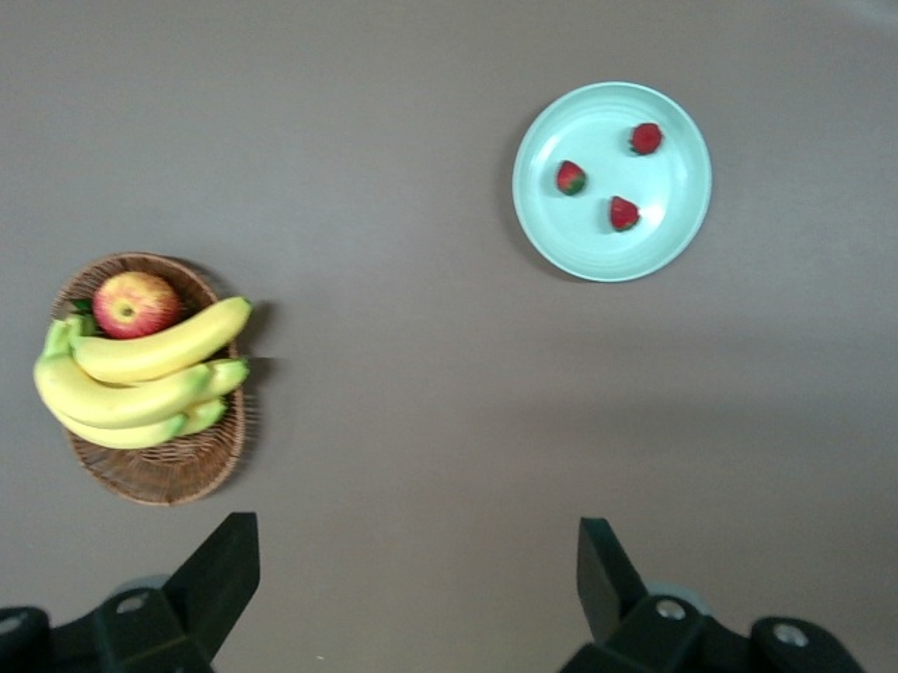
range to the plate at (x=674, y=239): 563 millimeters
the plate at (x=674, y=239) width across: 201 millimeters
